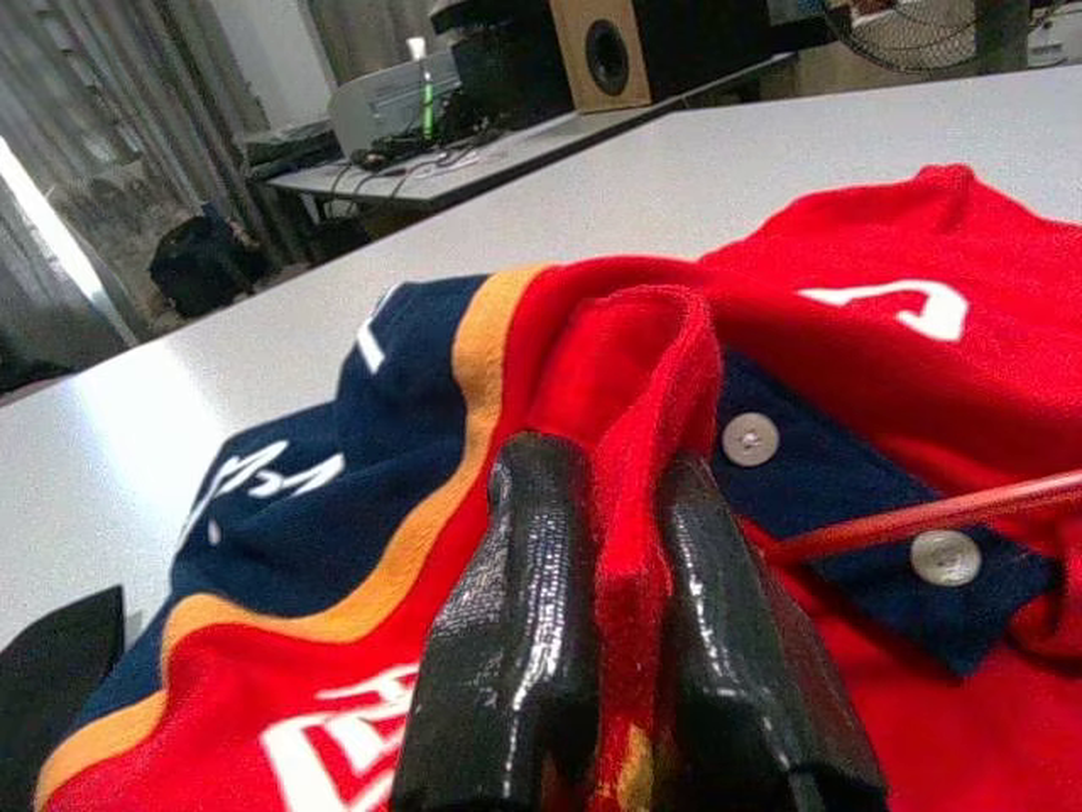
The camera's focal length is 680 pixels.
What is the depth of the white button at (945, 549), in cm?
13.4
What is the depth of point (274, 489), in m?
0.216
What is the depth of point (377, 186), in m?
1.131
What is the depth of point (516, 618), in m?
0.059
